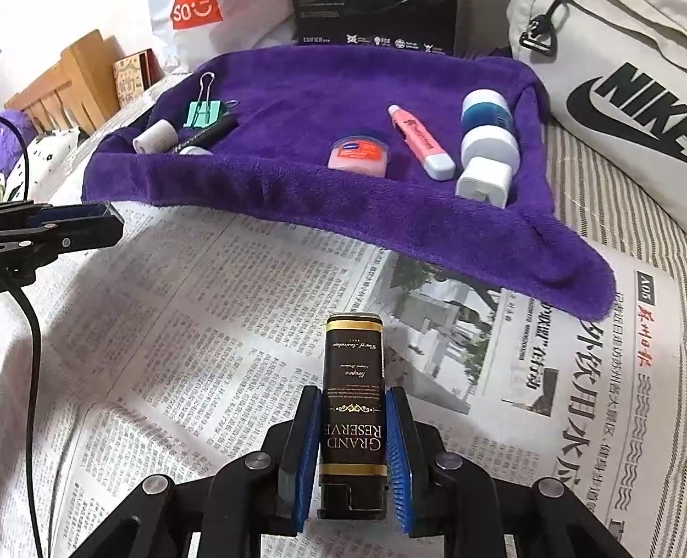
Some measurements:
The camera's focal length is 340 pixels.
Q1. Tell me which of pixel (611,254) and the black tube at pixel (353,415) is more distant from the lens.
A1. I think pixel (611,254).

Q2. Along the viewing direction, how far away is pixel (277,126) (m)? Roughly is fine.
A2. Roughly 0.25 m from the viewpoint.

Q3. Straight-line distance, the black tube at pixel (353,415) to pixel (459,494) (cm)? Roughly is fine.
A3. approx 5 cm

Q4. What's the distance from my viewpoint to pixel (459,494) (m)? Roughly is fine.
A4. Roughly 0.06 m from the viewpoint.

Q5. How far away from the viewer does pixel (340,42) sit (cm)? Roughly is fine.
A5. Estimated at 36 cm.

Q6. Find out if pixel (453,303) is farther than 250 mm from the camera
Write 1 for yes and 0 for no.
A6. 0

